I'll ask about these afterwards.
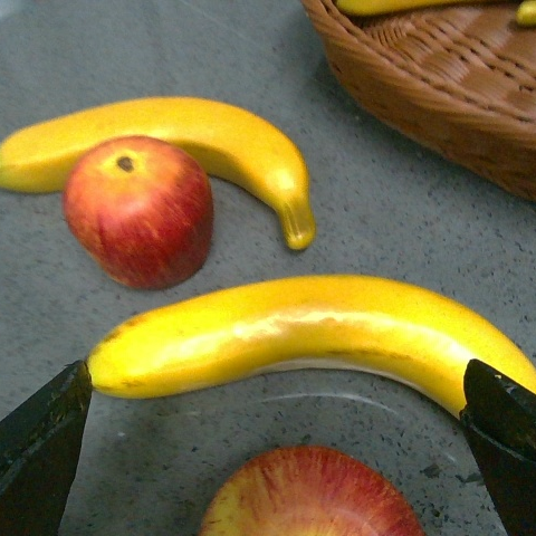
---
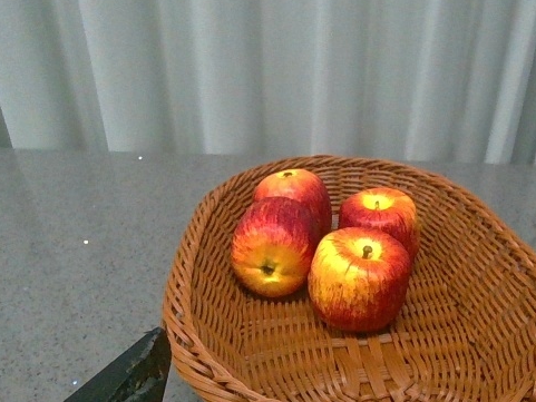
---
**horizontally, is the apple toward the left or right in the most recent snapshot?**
Right.

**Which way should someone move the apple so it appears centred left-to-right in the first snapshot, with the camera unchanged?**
Right.

